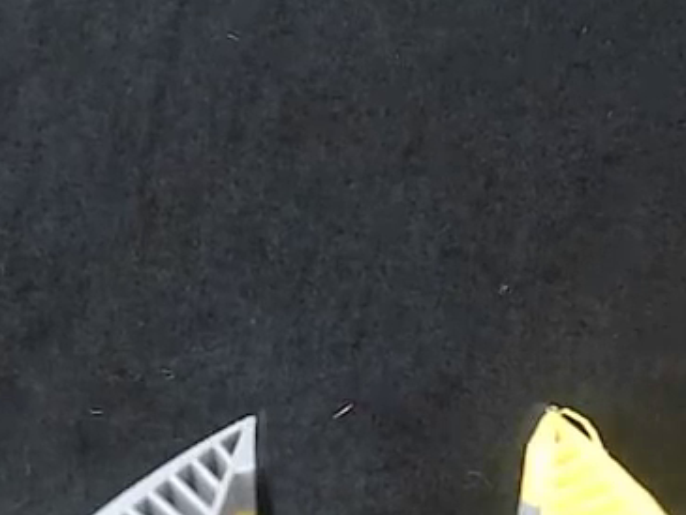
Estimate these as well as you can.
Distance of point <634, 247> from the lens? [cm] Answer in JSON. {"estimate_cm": 16.5}
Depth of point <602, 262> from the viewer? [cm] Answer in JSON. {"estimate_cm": 16.4}
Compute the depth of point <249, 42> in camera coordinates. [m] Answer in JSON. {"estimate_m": 0.184}
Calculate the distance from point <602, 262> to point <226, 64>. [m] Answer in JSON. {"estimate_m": 0.086}
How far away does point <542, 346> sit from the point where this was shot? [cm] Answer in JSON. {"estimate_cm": 15.8}
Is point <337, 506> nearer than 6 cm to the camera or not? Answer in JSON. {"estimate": false}
